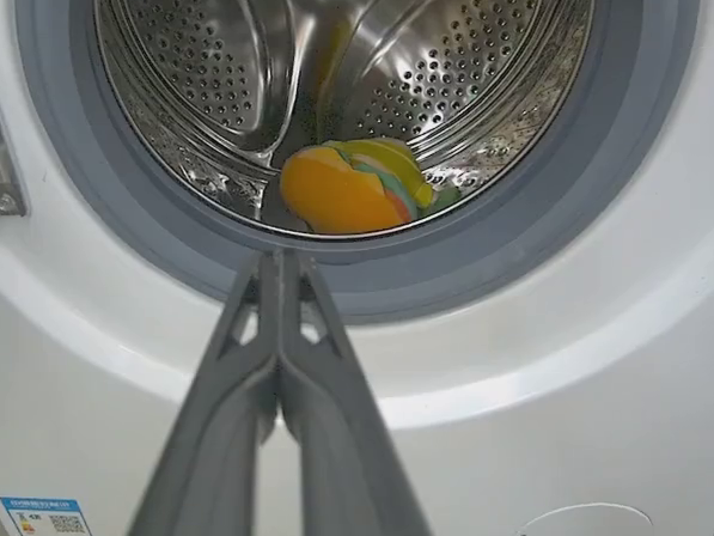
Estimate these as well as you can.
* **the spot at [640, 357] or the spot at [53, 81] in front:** The spot at [53, 81]
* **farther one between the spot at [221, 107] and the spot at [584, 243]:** The spot at [221, 107]
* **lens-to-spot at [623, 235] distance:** 366 mm
